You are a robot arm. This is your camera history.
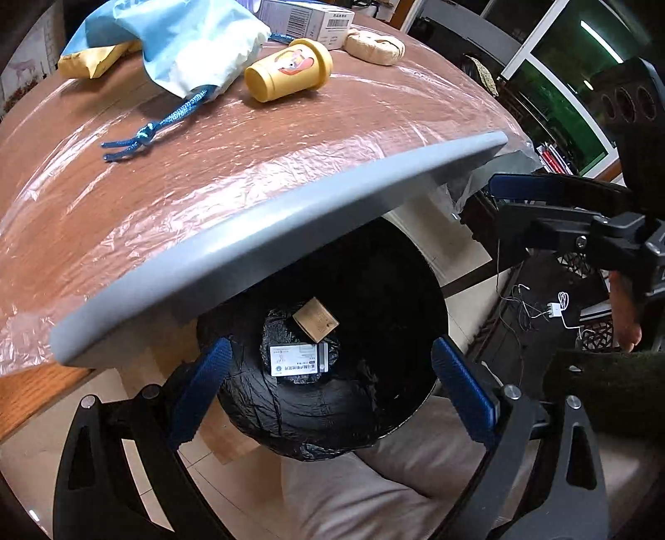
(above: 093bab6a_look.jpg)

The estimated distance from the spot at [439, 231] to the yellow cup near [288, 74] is 1132 mm.
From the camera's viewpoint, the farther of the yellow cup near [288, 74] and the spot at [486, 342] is the spot at [486, 342].
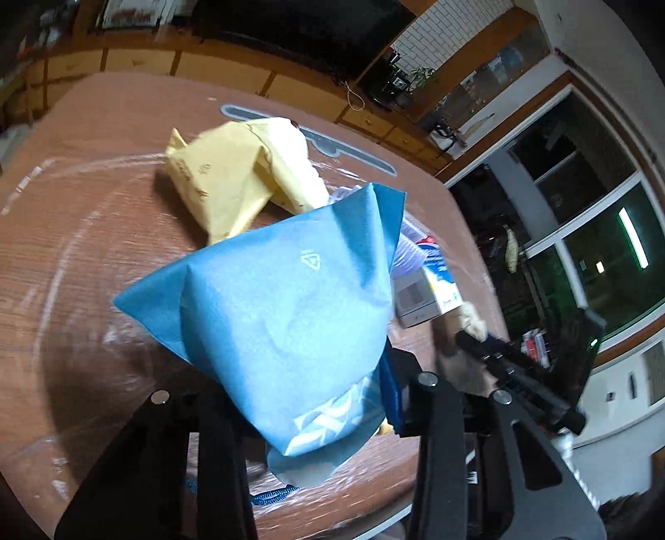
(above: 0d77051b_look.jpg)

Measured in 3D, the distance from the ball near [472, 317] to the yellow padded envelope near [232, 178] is 262 mm.
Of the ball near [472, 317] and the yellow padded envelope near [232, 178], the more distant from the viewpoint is the ball.
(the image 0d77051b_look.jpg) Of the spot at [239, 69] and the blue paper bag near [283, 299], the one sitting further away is the spot at [239, 69].
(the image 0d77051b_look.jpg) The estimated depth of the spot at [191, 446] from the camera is 99 mm.
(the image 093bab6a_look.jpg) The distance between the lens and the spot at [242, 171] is 98 mm.
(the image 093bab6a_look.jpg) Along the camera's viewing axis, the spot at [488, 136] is 141 mm out.
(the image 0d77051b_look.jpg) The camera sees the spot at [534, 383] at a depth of 151 mm.
